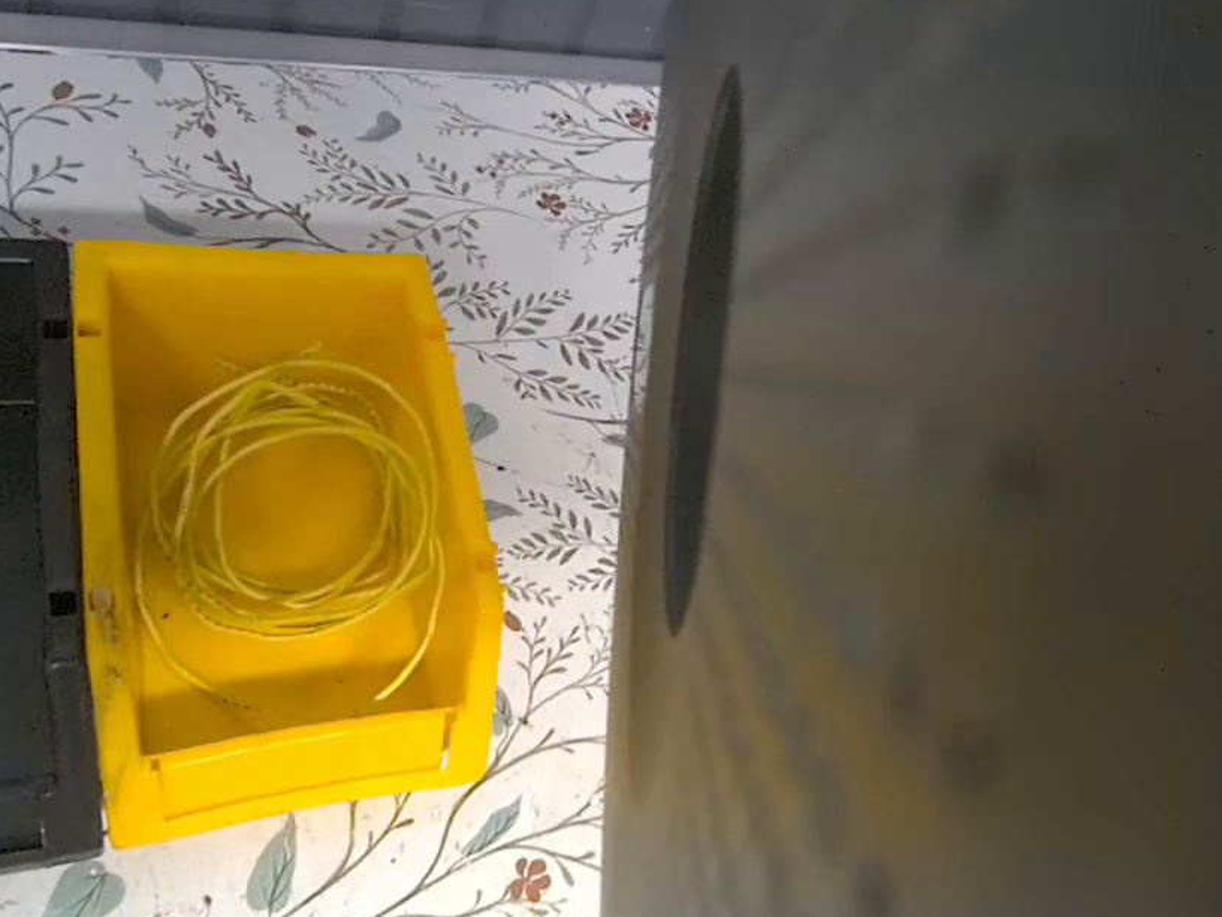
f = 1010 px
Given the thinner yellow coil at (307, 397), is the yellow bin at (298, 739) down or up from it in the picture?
Down.
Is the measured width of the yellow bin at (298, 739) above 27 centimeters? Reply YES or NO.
NO.
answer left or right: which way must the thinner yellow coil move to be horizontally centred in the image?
Right.
